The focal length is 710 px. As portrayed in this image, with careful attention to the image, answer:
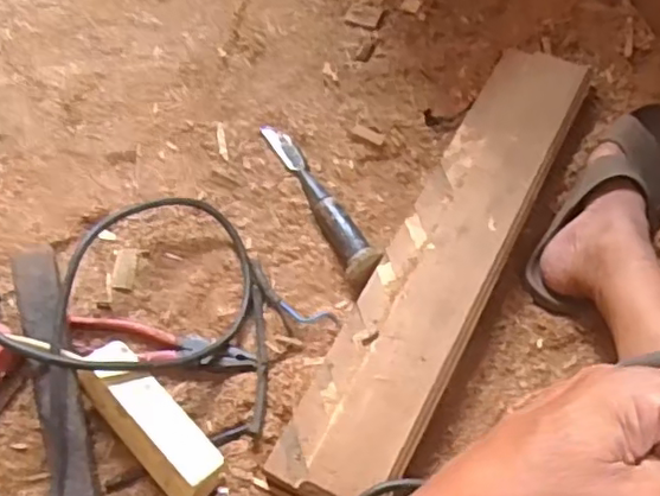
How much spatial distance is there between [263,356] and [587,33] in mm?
614

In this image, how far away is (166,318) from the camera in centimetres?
73.9

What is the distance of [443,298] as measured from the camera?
28.05 inches

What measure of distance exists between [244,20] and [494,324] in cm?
54.9

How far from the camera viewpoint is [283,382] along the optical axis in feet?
2.311

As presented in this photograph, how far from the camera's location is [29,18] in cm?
96.5

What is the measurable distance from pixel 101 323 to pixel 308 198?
0.264 metres

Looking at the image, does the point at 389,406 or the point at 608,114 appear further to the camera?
the point at 608,114

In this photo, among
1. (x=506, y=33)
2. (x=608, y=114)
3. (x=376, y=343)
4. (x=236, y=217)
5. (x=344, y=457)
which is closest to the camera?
(x=344, y=457)

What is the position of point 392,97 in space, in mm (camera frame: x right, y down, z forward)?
(83, -197, 929)

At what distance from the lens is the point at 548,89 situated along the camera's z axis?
0.867 m

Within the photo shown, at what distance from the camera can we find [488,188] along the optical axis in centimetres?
78.7

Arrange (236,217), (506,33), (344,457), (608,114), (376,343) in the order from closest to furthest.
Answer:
(344,457) < (376,343) < (236,217) < (608,114) < (506,33)

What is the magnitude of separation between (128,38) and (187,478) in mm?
623

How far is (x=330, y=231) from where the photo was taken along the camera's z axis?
787 mm

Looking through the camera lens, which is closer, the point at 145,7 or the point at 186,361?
the point at 186,361

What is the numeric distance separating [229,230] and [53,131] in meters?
0.265

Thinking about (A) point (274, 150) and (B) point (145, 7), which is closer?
(A) point (274, 150)

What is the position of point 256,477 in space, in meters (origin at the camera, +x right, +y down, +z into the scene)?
(-0.069, 0.214, 0.660)

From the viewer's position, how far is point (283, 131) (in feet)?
2.850

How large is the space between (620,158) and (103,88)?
0.633 m

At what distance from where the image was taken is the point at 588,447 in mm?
226

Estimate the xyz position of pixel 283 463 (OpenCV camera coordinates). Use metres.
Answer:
(-0.042, 0.195, 0.642)
